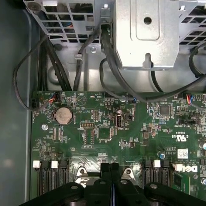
depth of the metal drive cage @ (x=146, y=35) - 0.13 m
the coin battery @ (x=63, y=115) span across - 0.02 m
lens-to-motherboard @ (x=144, y=133) distance - 0.20 m
